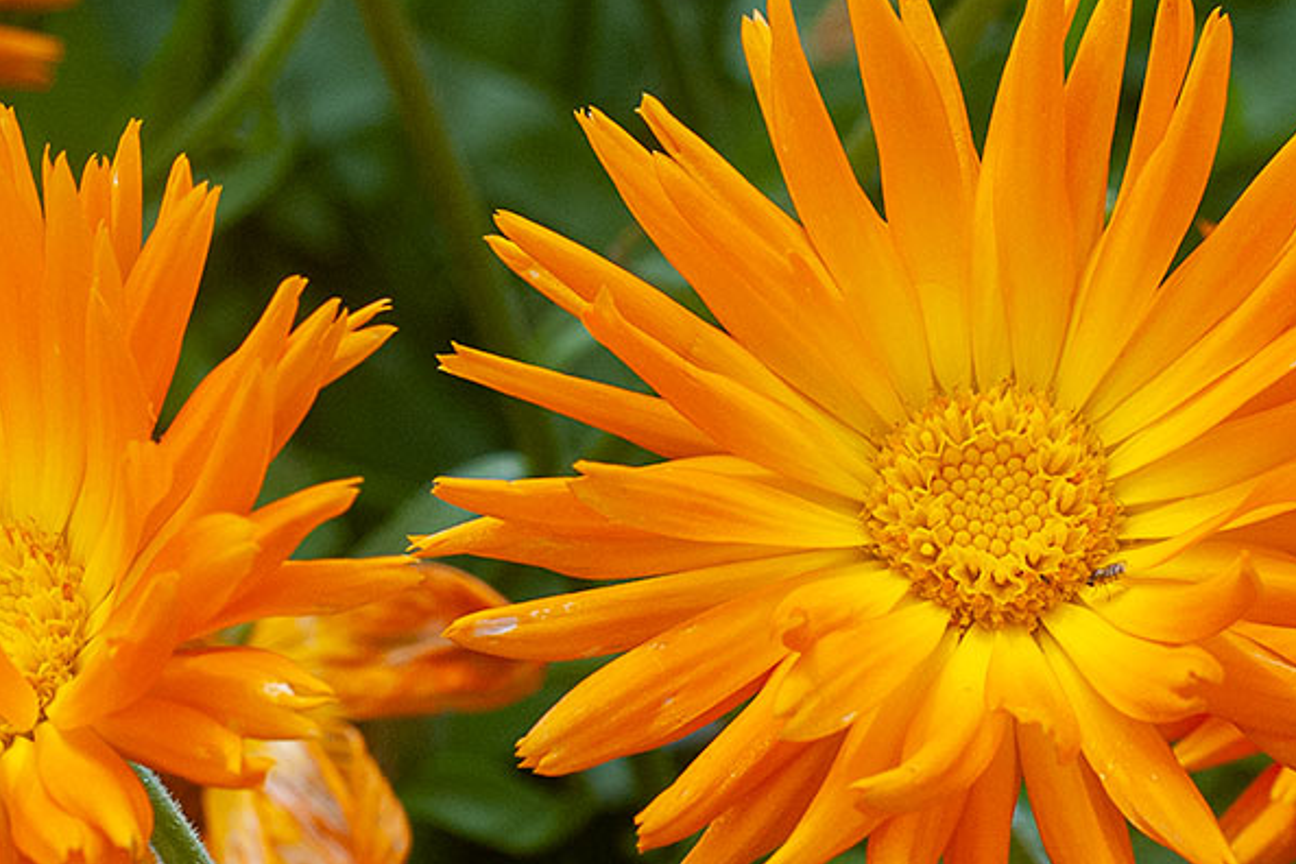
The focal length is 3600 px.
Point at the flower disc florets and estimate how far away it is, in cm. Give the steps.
Location: (993, 505)
Edge pixels: (876, 478), (1116, 533)
Apparent span = √((1116 − 876)² + (533 − 478)²) = 246 px
Actual span ≈ 1.5 cm
Depth = focal length × actual span ÷ apparent span = 3600 × 1.5 ÷ 246 = 22.0 cm
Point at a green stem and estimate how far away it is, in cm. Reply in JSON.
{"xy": [409, 92], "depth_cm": 28.0}
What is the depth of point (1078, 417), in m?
0.225
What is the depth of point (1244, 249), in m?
0.210
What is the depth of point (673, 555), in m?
0.207
